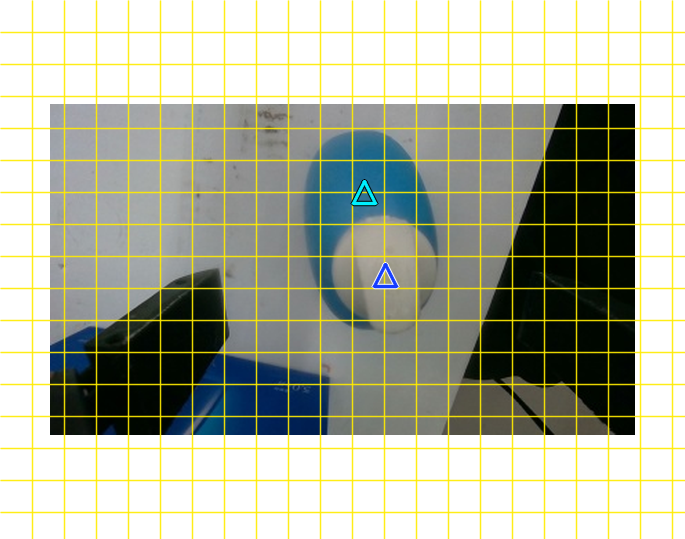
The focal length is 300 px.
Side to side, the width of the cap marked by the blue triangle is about 33 millimeters.
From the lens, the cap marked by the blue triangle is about 84 millimeters away.
